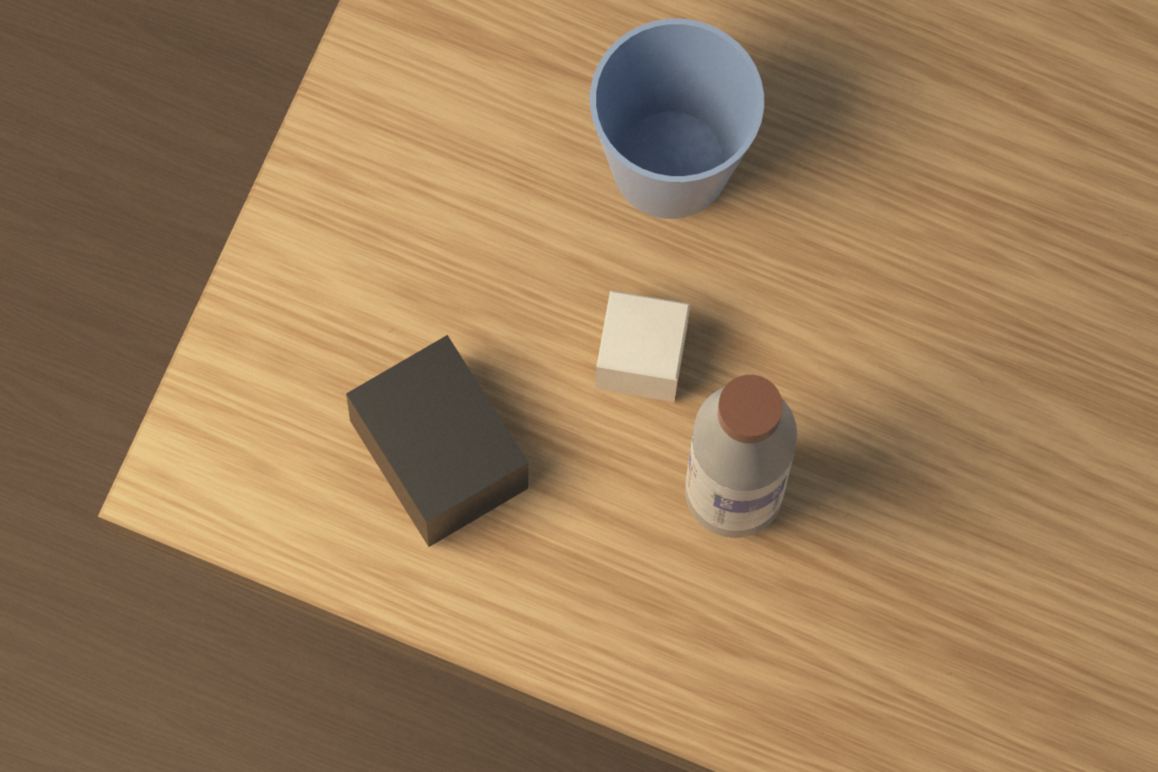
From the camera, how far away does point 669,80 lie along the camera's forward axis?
2070 mm

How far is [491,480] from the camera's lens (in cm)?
199.5

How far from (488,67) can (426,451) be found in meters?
0.23

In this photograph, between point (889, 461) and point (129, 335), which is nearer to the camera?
point (889, 461)

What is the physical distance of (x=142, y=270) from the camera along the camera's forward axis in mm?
2788

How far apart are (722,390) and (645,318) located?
13.7 centimetres

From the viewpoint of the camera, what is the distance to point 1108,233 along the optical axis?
2.09 m

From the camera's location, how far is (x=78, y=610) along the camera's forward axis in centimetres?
271.9

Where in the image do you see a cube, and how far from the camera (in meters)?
(641, 346), 2.025 meters

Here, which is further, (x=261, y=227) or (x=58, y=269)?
(x=58, y=269)

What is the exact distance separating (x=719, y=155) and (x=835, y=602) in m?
0.24

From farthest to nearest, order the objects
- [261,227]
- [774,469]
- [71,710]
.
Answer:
[71,710] → [261,227] → [774,469]

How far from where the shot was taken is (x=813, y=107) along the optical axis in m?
2.11

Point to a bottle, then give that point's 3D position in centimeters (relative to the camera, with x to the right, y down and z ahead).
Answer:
(740, 457), at (7.6, 3.4, 192.2)

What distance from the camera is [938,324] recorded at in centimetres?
207.3

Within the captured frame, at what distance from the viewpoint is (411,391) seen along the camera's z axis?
200.8 cm

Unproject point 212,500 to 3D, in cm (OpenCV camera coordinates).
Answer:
(-18.4, 5.8, 204.2)

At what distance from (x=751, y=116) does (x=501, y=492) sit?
22.5 centimetres

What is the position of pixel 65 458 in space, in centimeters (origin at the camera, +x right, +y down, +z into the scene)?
(-34.7, 4.9, 274.9)
